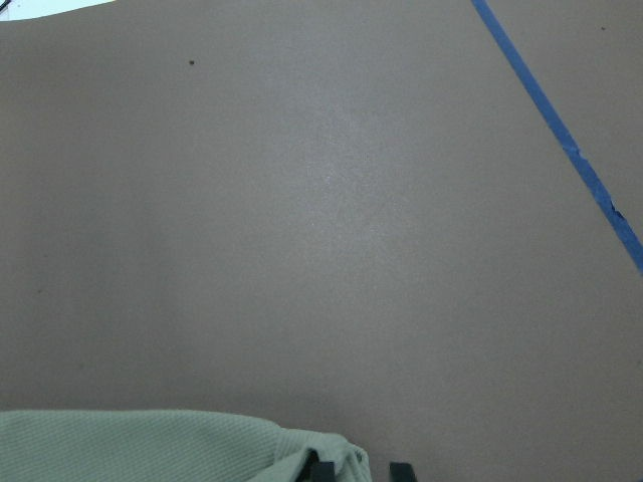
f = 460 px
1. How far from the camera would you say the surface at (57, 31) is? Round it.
0.33 metres
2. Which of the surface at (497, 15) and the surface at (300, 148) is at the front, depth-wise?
the surface at (300, 148)
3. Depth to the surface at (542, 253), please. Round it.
0.26 metres
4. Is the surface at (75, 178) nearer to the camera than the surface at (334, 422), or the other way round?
the surface at (334, 422)
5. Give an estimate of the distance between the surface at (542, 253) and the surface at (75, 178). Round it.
0.28 metres
